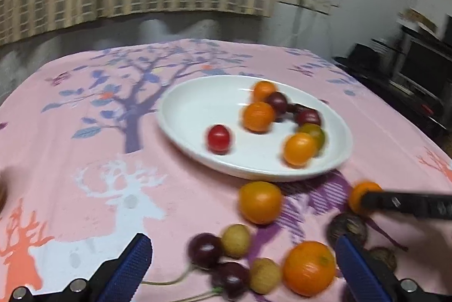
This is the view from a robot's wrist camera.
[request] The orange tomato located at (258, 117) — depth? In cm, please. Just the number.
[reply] 29.4
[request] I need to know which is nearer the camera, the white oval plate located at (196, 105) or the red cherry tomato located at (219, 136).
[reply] red cherry tomato
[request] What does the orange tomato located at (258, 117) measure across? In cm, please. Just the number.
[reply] 4.2
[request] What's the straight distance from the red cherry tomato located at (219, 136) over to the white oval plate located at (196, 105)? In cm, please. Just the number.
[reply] 11.5
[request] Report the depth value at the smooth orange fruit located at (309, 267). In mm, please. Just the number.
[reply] 150
